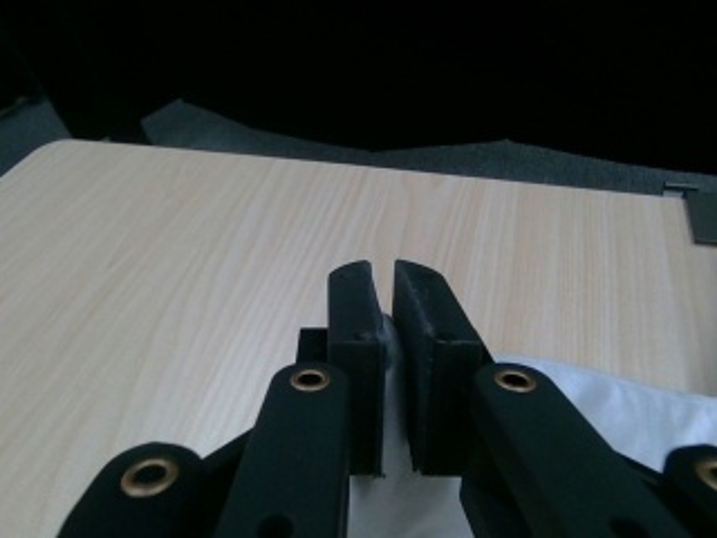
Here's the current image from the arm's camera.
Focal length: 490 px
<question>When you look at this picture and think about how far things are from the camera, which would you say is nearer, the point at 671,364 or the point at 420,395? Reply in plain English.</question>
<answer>The point at 420,395 is nearer.</answer>
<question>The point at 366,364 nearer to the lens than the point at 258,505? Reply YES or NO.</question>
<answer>NO</answer>
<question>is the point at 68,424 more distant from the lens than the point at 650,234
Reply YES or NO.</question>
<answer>NO</answer>
